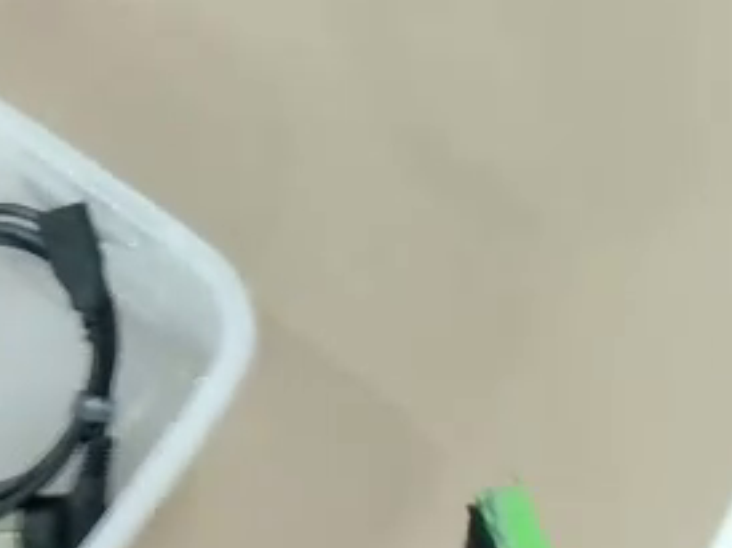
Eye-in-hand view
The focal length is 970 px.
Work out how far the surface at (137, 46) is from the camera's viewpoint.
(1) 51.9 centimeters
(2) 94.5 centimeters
1
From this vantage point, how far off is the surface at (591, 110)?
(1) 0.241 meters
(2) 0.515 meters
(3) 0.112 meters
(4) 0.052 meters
2
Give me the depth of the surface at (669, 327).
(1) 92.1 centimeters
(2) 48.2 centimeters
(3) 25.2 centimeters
2
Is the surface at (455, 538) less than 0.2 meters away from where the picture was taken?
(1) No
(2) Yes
1
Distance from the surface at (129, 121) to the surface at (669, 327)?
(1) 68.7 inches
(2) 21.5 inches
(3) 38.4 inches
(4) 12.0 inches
4
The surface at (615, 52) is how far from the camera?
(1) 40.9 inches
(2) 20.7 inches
2
